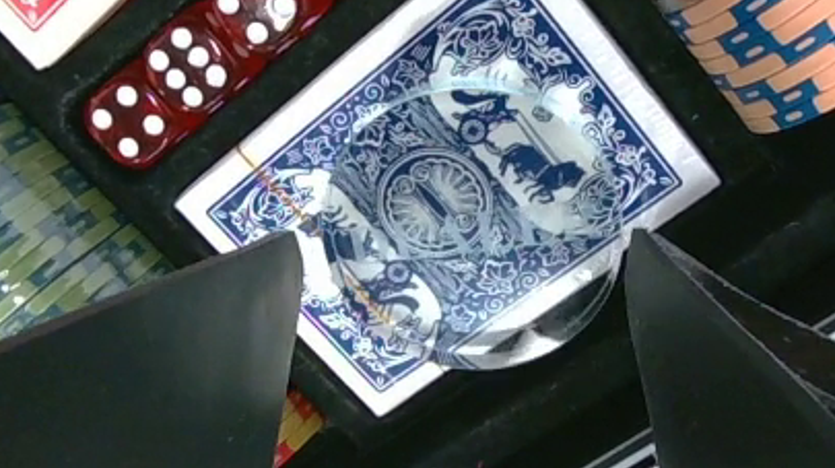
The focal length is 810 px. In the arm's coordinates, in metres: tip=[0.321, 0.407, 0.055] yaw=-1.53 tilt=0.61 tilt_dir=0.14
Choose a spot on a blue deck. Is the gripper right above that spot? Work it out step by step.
Blue deck: pixel (497, 102)
Where the gripper would land: (465, 230)
Gap right in the picture ~ 0.006 m
Gap up in the picture ~ 0.027 m
Picture right, in the arm's axes = (cos(yaw), sin(yaw)) = (cos(-1.53), sin(-1.53)) = (0.041, -0.999)
Picture up, in the arm's axes = (-sin(yaw), cos(yaw)) = (0.999, 0.041)
Move = gap right * picture right + gap up * picture up = 0.006 * (0.041, -0.999) + 0.027 * (0.999, 0.041) = (0.027, -0.005) m
New position = tip + move = (0.321, 0.407) + (0.027, -0.005) = (0.348, 0.402) m
Distance to move = sqrt(0.027**2 + (-0.005)**2) = 0.027 m
Lined up (within 0.02 m)? 0.027 >= 0.02, so no
